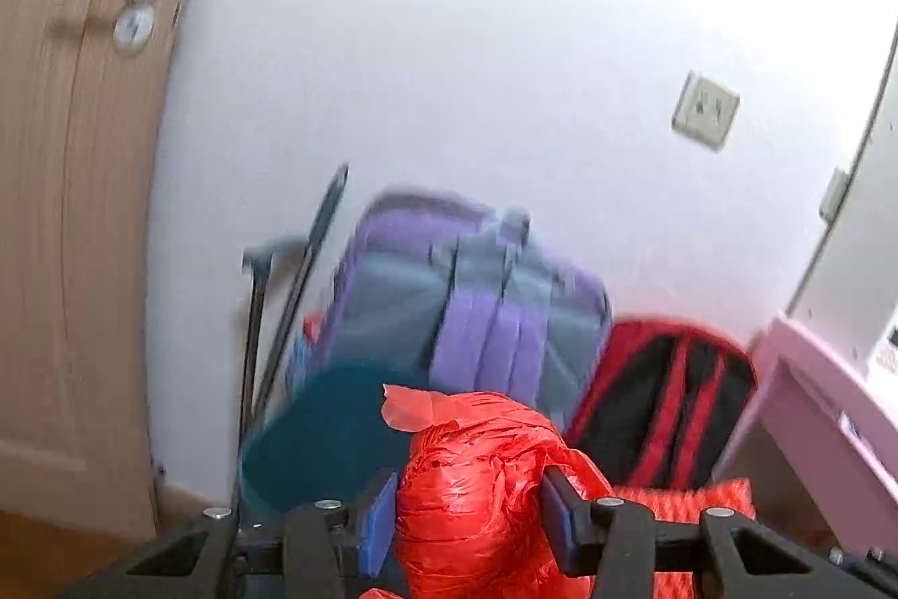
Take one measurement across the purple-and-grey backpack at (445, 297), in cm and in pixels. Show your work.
Actual span ≈ 30.1 cm
Edges: (337, 270), (605, 337)
Apparent span = √((605 − 337)² + (337 − 270)²) = 276 px
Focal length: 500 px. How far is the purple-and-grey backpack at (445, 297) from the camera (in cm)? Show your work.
Distance from the camera = focal length × actual span ÷ apparent span = 500 × 30.1 ÷ 276 = 54.5 cm
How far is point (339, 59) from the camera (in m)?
0.532
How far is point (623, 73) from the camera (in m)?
0.548
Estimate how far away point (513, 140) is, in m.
0.595
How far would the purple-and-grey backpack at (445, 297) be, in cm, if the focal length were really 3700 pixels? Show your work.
Distance from the camera = focal length × actual span ÷ apparent span = 3700 × 30.1 ÷ 276 = 403.5 cm
